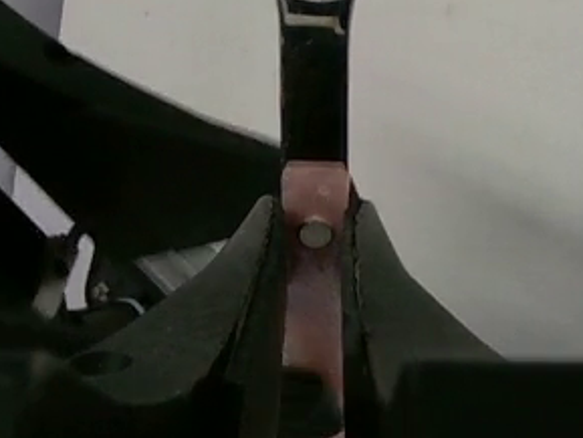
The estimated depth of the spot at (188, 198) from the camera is 19.8 cm.
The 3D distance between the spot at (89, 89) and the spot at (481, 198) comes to 23.3 cm.
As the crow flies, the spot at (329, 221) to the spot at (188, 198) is 6.9 cm.
